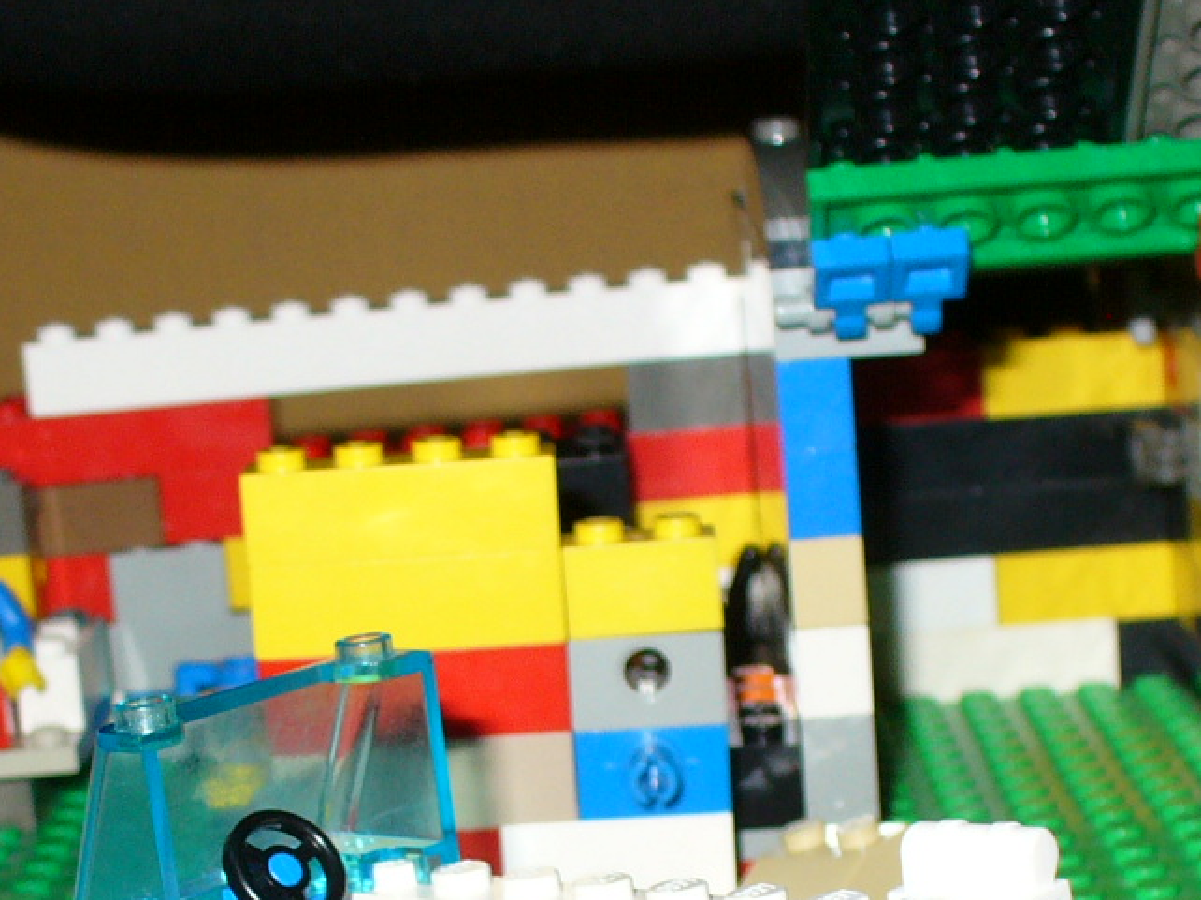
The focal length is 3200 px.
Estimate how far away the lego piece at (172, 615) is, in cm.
44.9
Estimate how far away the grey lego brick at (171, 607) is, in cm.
44.9
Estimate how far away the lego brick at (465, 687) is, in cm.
33.6
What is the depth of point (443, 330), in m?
0.427
